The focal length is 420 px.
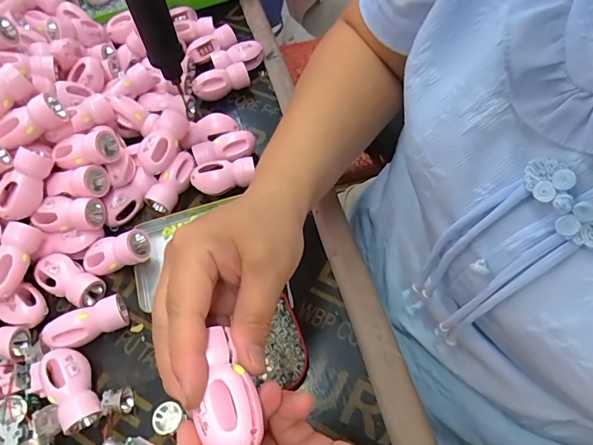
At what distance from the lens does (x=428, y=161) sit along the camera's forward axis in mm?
255

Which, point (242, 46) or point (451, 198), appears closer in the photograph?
point (451, 198)

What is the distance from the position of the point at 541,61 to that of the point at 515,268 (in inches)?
4.01

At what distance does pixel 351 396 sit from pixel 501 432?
0.132 metres

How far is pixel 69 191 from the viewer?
0.392 metres

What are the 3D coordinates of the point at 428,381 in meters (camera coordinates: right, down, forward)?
(0.118, 0.142, 0.373)

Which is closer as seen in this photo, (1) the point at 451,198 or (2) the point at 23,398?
(1) the point at 451,198

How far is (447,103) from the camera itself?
24.0cm

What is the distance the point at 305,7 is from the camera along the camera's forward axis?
1.716 metres

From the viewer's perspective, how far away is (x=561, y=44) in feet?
0.628

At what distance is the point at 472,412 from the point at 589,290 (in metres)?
0.211

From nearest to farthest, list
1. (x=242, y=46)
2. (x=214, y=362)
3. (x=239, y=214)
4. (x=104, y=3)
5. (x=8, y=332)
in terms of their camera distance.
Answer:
1. (x=214, y=362)
2. (x=239, y=214)
3. (x=8, y=332)
4. (x=242, y=46)
5. (x=104, y=3)

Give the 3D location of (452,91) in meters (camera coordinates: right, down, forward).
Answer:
(0.089, -0.074, 0.236)

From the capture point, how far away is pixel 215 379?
219 millimetres

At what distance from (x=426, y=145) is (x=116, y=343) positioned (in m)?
0.309

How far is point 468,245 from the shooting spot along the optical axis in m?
0.243

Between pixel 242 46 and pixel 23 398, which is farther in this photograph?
pixel 242 46

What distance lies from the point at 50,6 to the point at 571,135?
57.9cm

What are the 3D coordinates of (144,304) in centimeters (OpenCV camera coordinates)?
(-13.9, 7.5, 38.3)

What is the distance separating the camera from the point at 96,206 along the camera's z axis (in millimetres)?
393

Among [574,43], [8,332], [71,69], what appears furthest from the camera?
[71,69]

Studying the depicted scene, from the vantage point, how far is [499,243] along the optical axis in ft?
0.741

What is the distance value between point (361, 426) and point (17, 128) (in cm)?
39.2
